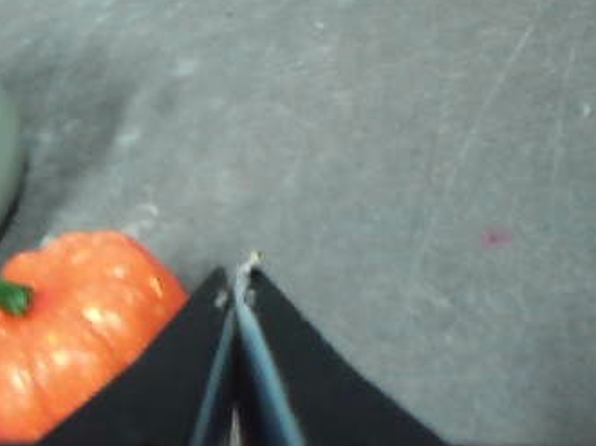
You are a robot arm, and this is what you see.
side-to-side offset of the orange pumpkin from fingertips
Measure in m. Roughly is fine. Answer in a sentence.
The left/right displacement of the orange pumpkin relative to the tool tip is 0.05 meters left.
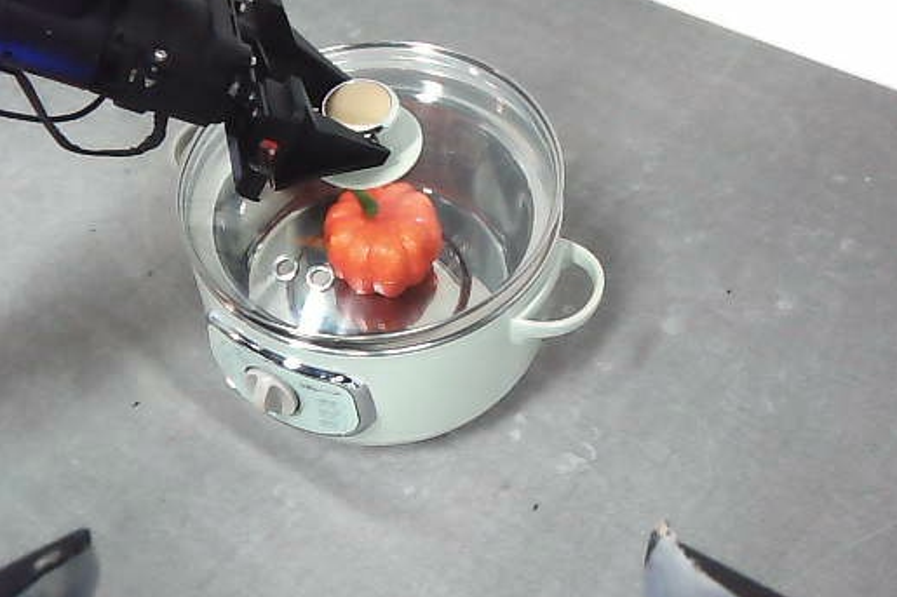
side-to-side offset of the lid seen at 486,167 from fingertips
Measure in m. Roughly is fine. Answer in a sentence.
The left/right displacement of the lid seen at 486,167 relative to the tool tip is 0.08 meters right.
